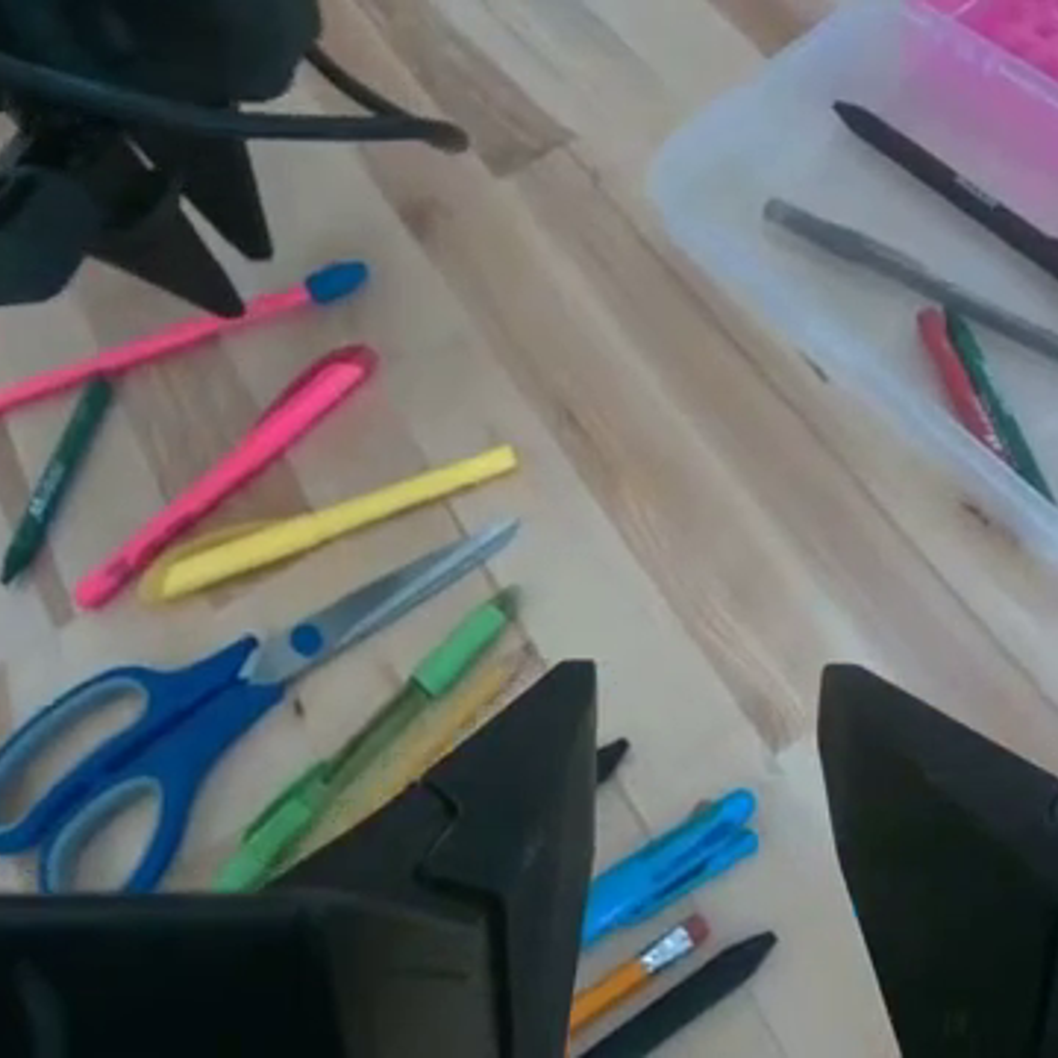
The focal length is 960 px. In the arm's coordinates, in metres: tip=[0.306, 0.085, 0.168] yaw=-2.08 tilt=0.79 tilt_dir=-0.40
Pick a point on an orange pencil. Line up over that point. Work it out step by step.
Orange pencil: at (680, 941)
Spot straight below the gripper: (725, 861)
Gap right in the picture ≈ -0.013 m
Gap up in the picture ≈ -0.022 m
Picture right, in the arm's axes = (cos(yaw), sin(yaw)) = (cos(-2.08), sin(-2.08)) = (-0.487, -0.873)
Picture up, in the arm's axes = (-sin(yaw), cos(yaw)) = (0.873, -0.487)
Move = gap right × picture right + gap up × picture up = -0.013 × (-0.487, -0.873) + (-0.022) × (0.873, -0.487) = (-0.013, 0.022) m
New position = tip + move = (0.306, 0.085) + (-0.013, 0.022) = (0.293, 0.107) m
Distance to move = √((-0.013)² + 0.022²) = 0.026 m
Lined up already (within 0.02 m)? 0.026 ≥ 0.02, so no
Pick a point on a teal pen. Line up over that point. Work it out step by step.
Teal pen: at (77, 436)
Spot straight below the gripper: (725, 861)
Gap right in the picture ≈ -0.242 m
Gap up in the picture ≈ 0.157 m
Picture right, in the arm's axes = (cos(yaw), sin(yaw)) = (cos(-2.08), sin(-2.08)) = (-0.487, -0.873)
Picture up, in the arm's axes = (-sin(yaw), cos(yaw)) = (0.873, -0.487)
Move = gap right × picture right + gap up × picture up = -0.242 × (-0.487, -0.873) + 0.157 × (0.873, -0.487) = (0.255, 0.135) m
New position = tip + move = (0.306, 0.085) + (0.255, 0.135) = (0.561, 0.220) m
Distance to move = √(0.255² + 0.135²) = 0.289 m
Lined up already (within 0.02 m)? 0.289 ≥ 0.02, so no
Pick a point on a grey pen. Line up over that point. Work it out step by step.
Grey pen: at (847, 245)
Spot straight below the gripper: (725, 861)
Gap right in the picture ≈ 0.054 m
Gap up in the picture ≈ 0.220 m
Picture right, in the arm's axes = (cos(yaw), sin(yaw)) = (cos(-2.08), sin(-2.08)) = (-0.487, -0.873)
Picture up, in the arm's axes = (-sin(yaw), cos(yaw)) = (0.873, -0.487)
Move = gap right × picture right + gap up × picture up = 0.054 × (-0.487, -0.873) + 0.220 × (0.873, -0.487) = (0.166, -0.154) m
New position = tip + move = (0.306, 0.085) + (0.166, -0.154) = (0.472, -0.069) m
Distance to move = √(0.166² + (-0.154)²) = 0.226 m
Lined up already (within 0.02 m)? 0.226 ≥ 0.02, so no
